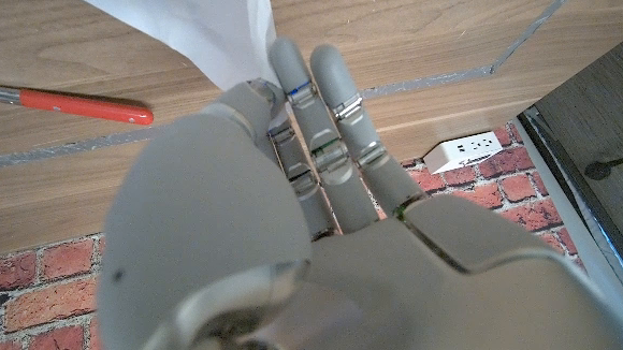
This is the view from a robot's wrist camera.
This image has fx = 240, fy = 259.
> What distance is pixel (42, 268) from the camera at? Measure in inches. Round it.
16
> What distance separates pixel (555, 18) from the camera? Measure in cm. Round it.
30
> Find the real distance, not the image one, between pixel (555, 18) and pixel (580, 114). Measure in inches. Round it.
67
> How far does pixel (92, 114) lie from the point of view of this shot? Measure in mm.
199
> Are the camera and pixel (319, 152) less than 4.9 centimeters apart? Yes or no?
no
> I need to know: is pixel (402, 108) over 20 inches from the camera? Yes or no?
no
